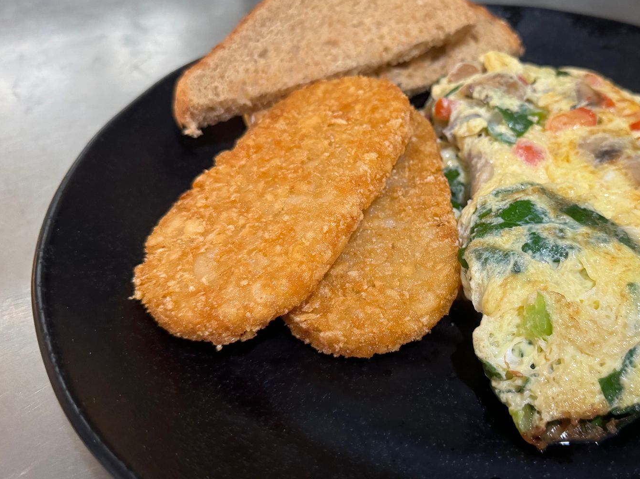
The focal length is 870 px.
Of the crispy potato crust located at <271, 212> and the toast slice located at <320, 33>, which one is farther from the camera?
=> The toast slice sits farther back.
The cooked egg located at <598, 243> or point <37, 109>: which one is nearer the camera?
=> the cooked egg located at <598, 243>
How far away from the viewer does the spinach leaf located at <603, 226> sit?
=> 32.4 cm, roughly.
